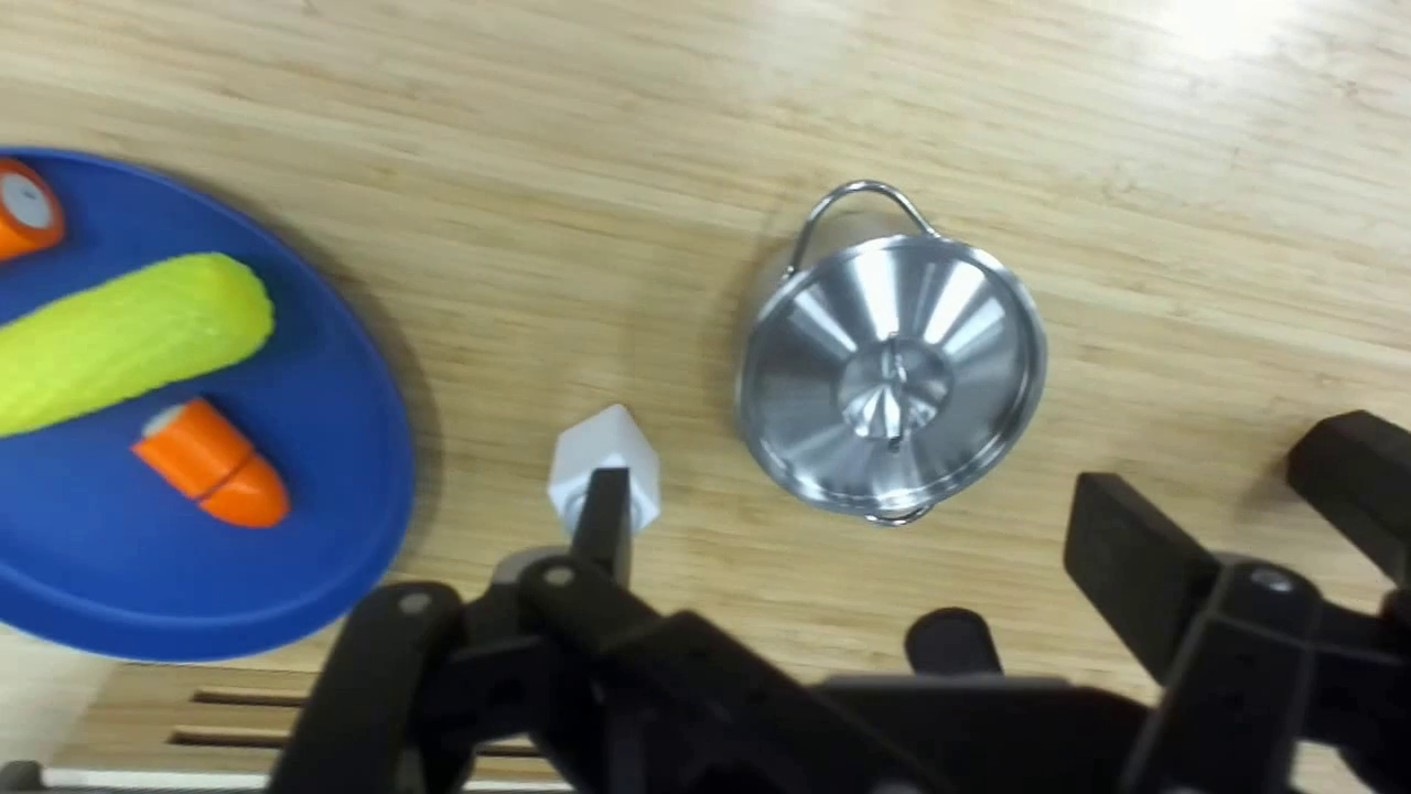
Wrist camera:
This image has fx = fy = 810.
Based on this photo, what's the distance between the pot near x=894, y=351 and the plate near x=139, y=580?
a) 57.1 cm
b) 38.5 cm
b) 38.5 cm
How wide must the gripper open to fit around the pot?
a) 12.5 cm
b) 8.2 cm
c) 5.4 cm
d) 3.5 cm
a) 12.5 cm
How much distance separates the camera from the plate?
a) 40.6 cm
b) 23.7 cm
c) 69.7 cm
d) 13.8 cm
a) 40.6 cm
